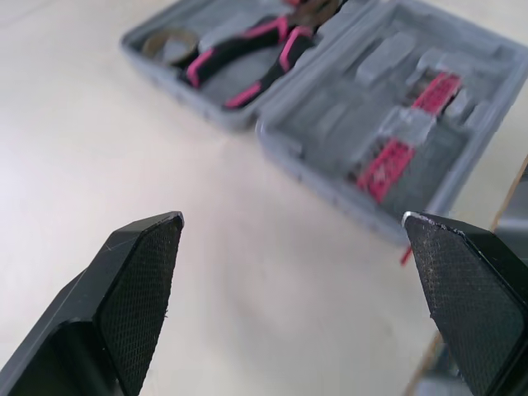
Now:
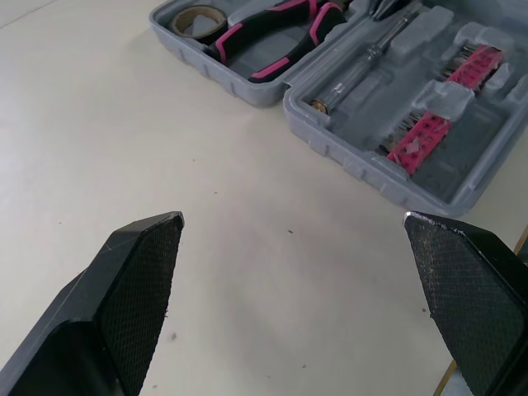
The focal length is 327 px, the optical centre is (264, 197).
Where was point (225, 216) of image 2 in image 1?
[201, 246]
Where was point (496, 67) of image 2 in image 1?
[455, 93]
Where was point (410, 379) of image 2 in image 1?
out of view
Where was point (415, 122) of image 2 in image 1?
[381, 148]
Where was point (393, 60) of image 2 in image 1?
[361, 86]
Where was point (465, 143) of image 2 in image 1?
[429, 167]
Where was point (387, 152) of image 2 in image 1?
[356, 179]
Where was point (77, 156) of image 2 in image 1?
[47, 187]
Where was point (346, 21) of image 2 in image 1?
[315, 45]
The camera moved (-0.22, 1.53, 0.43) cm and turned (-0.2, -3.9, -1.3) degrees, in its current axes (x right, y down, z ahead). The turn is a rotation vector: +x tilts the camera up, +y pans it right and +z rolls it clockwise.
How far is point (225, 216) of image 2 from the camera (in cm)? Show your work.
Match in image 1: (201, 246)
Lens distortion: small
Corrected for the turn = (201, 246) rotated by (0.2, 3.9, 1.3) degrees = (223, 243)
Shift in y = 243 - 216 = 27 px
Pixels from centre = 243 - 197 = 46 px
Depth = (focal length * move down - pixels from centre * move ahead) / shift = (327 * 1.53 - 46 * 0.43) / 27 = (500.31 - 19.78) / 27 = 480.53 / 27 = 17.8 cm
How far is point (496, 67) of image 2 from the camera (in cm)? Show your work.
Match in image 1: (455, 93)
Lens distortion: small
Corrected for the turn = (455, 93) rotated by (0.2, 3.9, 1.3) degrees = (489, 92)
Shift in y = 92 - 67 = 25 px
Pixels from centre = 92 - 197 = -105 px
Depth = (focal length * move down - pixels from centre * move ahead) / shift = (327 * 1.53 - (-105) * 0.43) / 25 = (500.31 - (-45.15)) / 25 = 545.46 / 25 = 21.8 cm
